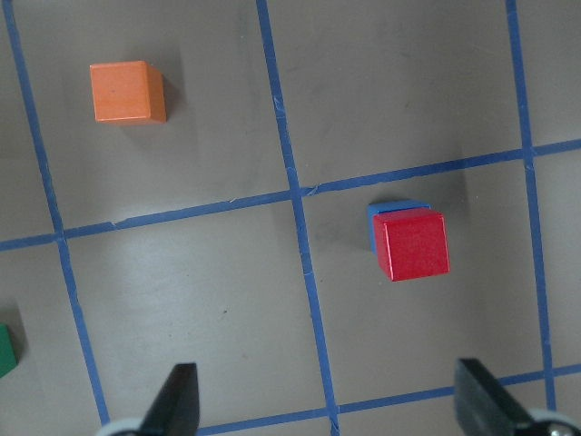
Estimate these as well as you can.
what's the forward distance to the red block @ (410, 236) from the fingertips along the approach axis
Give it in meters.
0.178

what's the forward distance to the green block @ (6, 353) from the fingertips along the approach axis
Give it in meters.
0.272

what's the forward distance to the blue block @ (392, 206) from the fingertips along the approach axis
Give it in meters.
0.238

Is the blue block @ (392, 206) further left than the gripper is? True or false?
false

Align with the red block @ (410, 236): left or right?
right

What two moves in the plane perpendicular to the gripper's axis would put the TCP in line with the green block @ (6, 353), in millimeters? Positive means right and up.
[-314, -110]

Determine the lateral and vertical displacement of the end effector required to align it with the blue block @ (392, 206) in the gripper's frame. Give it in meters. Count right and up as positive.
[0.081, 0.047]

